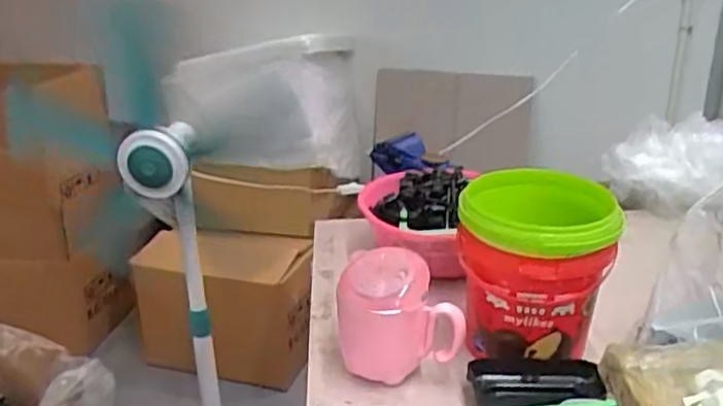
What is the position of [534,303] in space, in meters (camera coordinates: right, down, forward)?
(0.141, 0.082, 0.562)

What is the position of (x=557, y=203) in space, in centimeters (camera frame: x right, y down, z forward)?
(17.6, 0.0, 61.6)

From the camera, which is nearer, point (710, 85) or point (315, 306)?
point (315, 306)

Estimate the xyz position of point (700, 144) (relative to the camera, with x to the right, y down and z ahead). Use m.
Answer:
(0.446, -0.076, 0.901)

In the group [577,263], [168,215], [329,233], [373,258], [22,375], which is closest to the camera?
[577,263]

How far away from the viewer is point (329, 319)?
699 millimetres

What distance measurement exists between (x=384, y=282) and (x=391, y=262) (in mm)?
23

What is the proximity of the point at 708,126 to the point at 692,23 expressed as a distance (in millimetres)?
878

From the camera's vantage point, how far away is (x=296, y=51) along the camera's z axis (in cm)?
168.4

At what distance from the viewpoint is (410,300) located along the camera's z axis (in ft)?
1.836

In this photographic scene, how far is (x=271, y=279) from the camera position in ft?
5.302

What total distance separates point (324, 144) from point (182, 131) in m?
0.765

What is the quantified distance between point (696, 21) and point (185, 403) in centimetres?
154.8

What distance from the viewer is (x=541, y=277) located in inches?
21.56

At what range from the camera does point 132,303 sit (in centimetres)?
181.3

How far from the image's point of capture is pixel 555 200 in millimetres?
617

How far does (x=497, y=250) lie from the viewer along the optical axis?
55.4 cm

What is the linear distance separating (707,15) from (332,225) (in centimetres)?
125.5

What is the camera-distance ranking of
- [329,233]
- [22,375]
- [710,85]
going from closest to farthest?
[329,233], [22,375], [710,85]

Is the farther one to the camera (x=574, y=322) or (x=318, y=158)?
(x=318, y=158)

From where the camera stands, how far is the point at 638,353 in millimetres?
408

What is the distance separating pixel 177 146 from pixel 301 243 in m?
0.742
